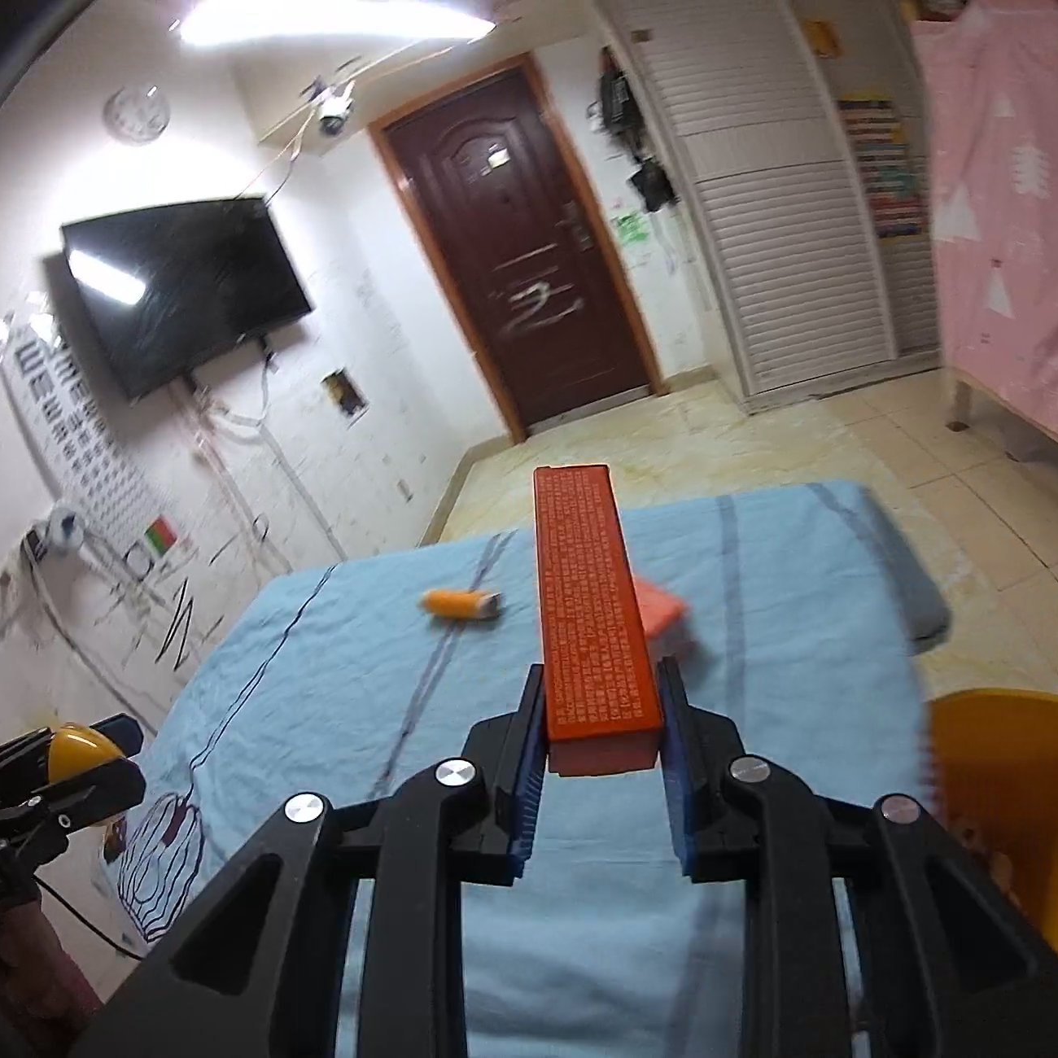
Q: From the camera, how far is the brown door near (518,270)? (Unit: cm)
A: 221.3 centimeters
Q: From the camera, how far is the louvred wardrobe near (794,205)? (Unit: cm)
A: 150.1 centimeters
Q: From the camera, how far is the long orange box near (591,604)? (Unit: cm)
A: 12.3 centimeters
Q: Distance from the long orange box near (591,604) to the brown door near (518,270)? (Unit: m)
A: 2.579 meters
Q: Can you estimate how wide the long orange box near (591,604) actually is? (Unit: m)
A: 0.024 meters
